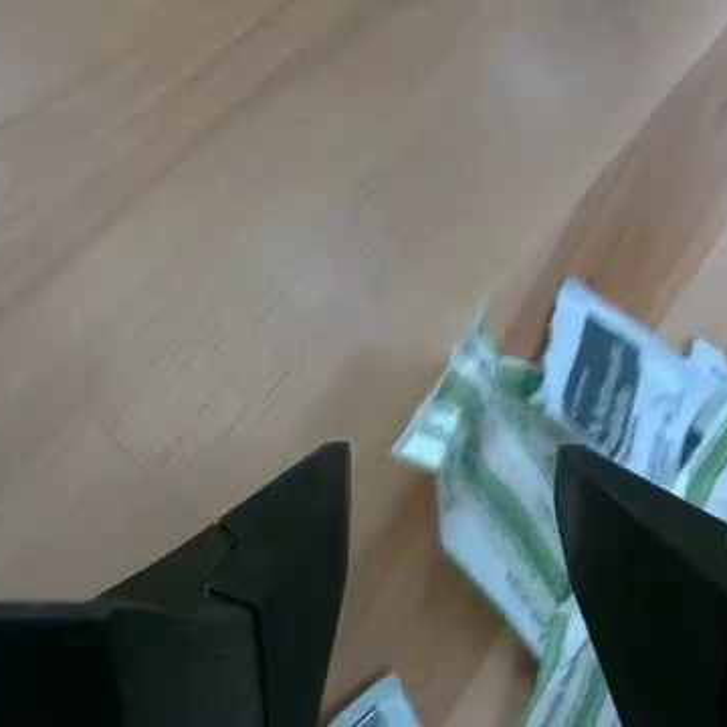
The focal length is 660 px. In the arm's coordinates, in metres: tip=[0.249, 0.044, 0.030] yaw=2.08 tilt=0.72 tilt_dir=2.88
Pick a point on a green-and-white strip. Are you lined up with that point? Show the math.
Green-and-white strip: at (497, 485)
Spot straight below the gripper: (368, 478)
Gap right in the picture ≈ 0.029 m
Gap up in the picture ≈ -0.003 m
Picture right, in the arm's axes = (cos(yaw), sin(yaw)) = (cos(2.08), sin(2.08)) = (-0.487, 0.873)
Picture up, in the arm's axes = (-sin(yaw), cos(yaw)) = (-0.873, -0.487)
Move = gap right × picture right + gap up × picture up = 0.029 × (-0.487, 0.873) + (-0.003) × (-0.873, -0.487) = (-0.012, 0.027) m
New position = tip + move = (0.249, 0.044) + (-0.012, 0.027) = (0.237, 0.071) m
Distance to move = √((-0.012)² + 0.027²) = 0.030 m
Lined up (within 0.02 m)? 0.030 ≥ 0.02, so no
